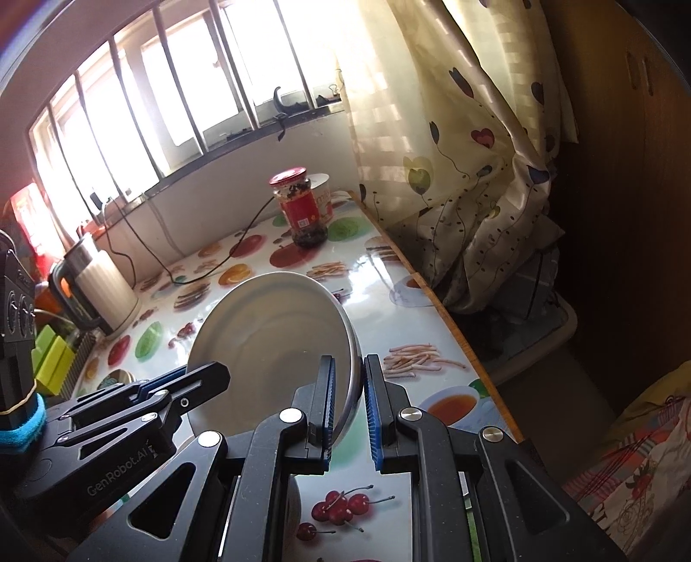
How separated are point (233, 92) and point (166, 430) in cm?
76.1

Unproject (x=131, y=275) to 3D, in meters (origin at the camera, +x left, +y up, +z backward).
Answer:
(0.648, 0.057, -0.614)

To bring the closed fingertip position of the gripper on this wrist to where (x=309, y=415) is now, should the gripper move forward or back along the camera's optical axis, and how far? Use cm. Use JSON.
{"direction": "back", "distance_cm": 4.9}

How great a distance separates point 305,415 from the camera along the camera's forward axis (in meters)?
0.077

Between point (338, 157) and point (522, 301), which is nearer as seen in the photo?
point (522, 301)

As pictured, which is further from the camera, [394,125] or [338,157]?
[338,157]

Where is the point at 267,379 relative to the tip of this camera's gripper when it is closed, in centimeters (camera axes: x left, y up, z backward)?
(5.0, -1.7, -2.8)

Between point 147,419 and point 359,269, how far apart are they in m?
0.332

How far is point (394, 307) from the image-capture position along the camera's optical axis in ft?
1.013

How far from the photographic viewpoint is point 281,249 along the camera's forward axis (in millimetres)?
499

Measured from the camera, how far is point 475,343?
56.2 cm

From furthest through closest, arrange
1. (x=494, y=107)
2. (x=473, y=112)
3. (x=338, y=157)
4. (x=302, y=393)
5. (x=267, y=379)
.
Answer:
(x=338, y=157), (x=473, y=112), (x=494, y=107), (x=267, y=379), (x=302, y=393)

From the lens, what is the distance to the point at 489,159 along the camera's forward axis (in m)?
0.419

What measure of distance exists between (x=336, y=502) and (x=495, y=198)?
53.8 centimetres

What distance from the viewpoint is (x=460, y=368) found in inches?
8.98

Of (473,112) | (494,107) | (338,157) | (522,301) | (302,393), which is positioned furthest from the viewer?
(338,157)

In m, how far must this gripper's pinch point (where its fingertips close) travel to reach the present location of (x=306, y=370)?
0.034

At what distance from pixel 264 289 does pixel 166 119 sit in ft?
2.351

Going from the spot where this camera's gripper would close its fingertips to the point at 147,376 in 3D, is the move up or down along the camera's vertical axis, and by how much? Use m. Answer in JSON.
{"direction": "down", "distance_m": 0.099}

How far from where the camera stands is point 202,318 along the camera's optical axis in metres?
0.403

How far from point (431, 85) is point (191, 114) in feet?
1.777

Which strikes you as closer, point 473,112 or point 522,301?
point 473,112

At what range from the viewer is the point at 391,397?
9.0 cm

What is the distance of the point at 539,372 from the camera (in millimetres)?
589

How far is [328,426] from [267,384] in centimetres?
9.3

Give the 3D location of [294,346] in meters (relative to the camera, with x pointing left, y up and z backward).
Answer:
(0.030, -0.031, -0.156)

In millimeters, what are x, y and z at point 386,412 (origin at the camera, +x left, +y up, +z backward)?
(-13, -38, -80)
